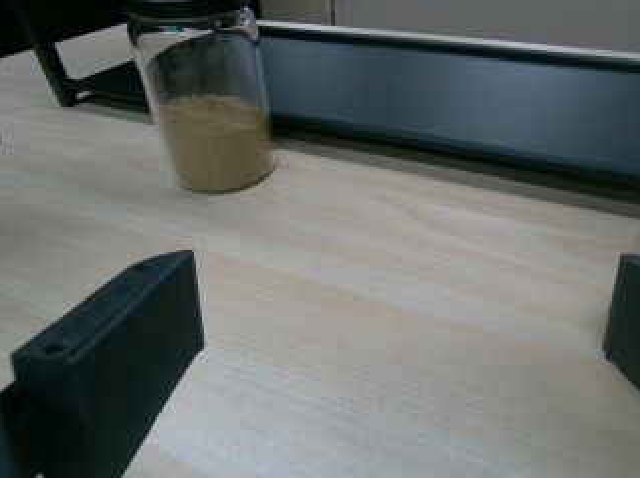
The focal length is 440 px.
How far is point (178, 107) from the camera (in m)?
0.267
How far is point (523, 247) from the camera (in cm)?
25.3
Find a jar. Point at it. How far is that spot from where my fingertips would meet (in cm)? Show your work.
Where the fingertips would meet: at (395, 270), depth ~ 11.2 cm
Jar: at (192, 31), depth ~ 24.1 cm
Ahead = object depth - fingertip depth = 24.1 - 11.2 = 12.9 cm
Right of the fingertips ~ -10.1 cm
Down from the fingertips ~ -12.3 cm
Distance = sqrt(ahead**2 + right**2 + down**2) = sqrt(12.9**2 + (-10.1)**2 + (-12.3)**2) = 20.5 cm
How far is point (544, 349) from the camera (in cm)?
19.4
